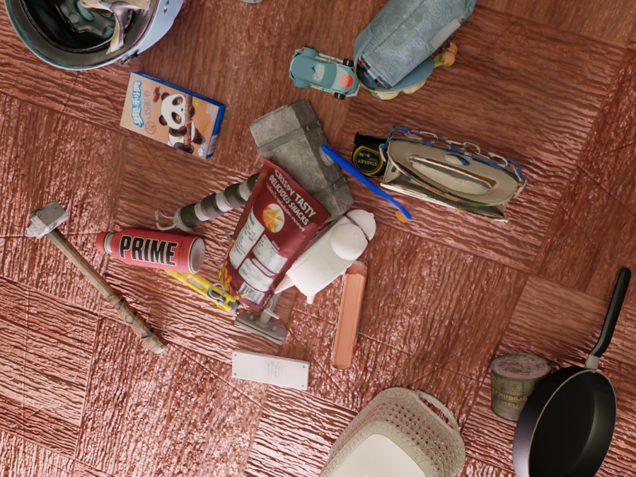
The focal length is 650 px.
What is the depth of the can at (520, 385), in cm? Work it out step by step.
Edges: (515, 353), (515, 422)
Physical span ≈ 10.4 cm
Span in pixels = 422 - 353 = 69 px
Depth = focal length * physical span / span in pixels = 650 * 10.4 / 69 = 98.0 cm
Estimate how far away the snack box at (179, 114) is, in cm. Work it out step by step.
Edges: (125, 97), (218, 133)
Physical span ≈ 15.5 cm
Span in pixels = sqrt((218 - 125)^2 + (133 - 97)^2) = 100 px
Depth = focal length * physical span / span in pixels = 650 * 15.5 / 100 = 100.8 cm
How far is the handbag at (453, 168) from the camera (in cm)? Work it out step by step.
Edges: (381, 147), (524, 188)
Physical span ≈ 19.6 cm
Span in pixels = sqrt((524 - 381)^2 + (188 - 147)^2) = 149 px
Depth = focal length * physical span / span in pixels = 650 * 19.6 / 149 = 85.5 cm
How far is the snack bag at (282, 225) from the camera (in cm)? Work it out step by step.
Edges: (300, 186), (223, 286)
Physical span ≈ 18.0 cm
Span in pixels = sqrt((300 - 223)^2 + (286 - 186)^2) = 126 px
Depth = focal length * physical span / span in pixels = 650 * 18.0 / 126 = 92.9 cm
